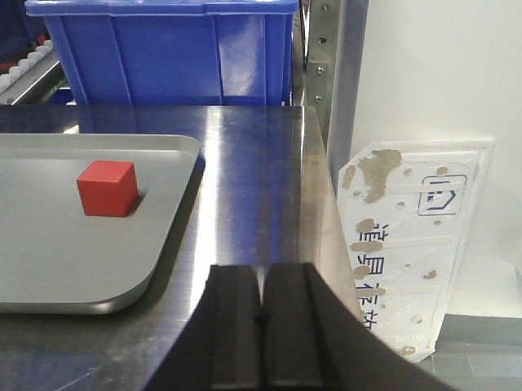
the red block, width
(in mm) Roughly is fine. Write numbers in words. -> Forty-six millimetres.
In this image, which is closer: the red block or the white labelled panel? -> The red block.
